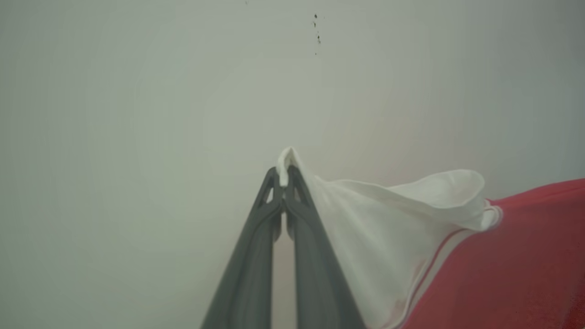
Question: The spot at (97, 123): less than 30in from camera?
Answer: yes

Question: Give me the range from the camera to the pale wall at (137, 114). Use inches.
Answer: 12.6in

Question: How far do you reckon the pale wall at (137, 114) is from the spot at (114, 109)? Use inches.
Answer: 1.1in

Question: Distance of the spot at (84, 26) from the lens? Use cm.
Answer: 28.4cm

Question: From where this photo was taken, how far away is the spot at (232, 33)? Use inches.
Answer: 13.4in

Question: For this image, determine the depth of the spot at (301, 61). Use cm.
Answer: 37.1cm

